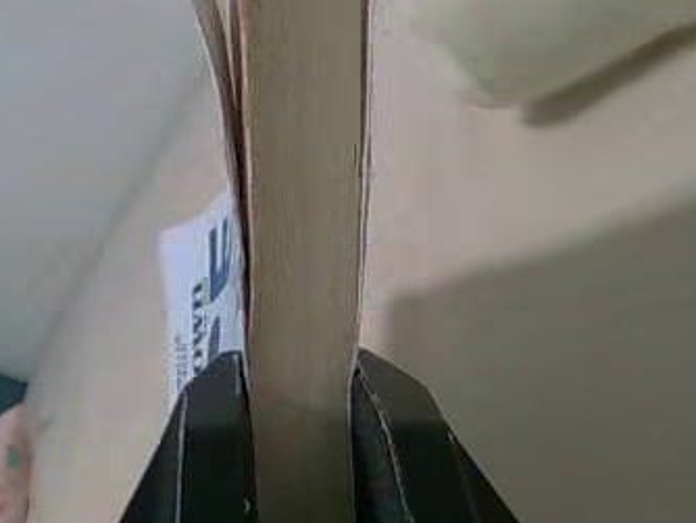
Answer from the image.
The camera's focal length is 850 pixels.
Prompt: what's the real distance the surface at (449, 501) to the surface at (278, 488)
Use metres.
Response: Approx. 0.022 metres

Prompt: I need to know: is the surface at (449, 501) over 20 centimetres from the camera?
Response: No

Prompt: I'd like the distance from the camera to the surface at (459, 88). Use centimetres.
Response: Approx. 32.6 centimetres

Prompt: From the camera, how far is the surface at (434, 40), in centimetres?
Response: Approx. 30.4 centimetres

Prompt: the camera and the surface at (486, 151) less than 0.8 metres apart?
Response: Yes

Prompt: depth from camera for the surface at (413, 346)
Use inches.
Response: Approx. 13.5 inches

